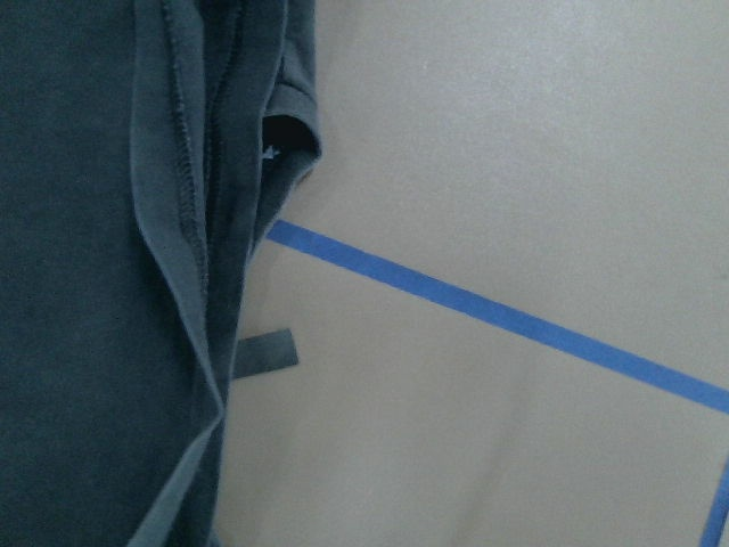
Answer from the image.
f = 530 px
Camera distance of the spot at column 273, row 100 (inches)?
Approximately 8.1 inches.
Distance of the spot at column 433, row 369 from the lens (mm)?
Approximately 223 millimetres.
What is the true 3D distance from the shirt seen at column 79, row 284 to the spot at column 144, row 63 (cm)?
Approximately 9.1 centimetres.
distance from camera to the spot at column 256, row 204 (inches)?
Approximately 8.2 inches.
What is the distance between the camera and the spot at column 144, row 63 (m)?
Approximately 0.208 metres.
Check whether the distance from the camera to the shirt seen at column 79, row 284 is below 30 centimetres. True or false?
True.
